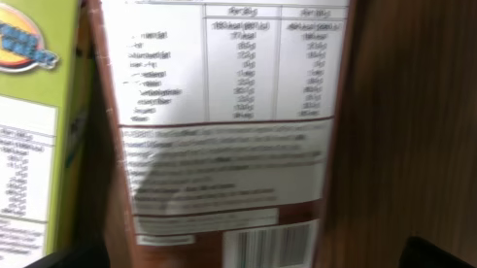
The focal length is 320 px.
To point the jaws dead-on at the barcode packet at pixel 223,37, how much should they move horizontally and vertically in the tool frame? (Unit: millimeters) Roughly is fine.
7 mm left, then 59 mm up

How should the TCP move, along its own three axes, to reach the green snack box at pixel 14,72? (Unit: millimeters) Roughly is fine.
66 mm left, then 51 mm up, then 17 mm forward

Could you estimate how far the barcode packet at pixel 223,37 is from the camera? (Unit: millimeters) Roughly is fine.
89 mm

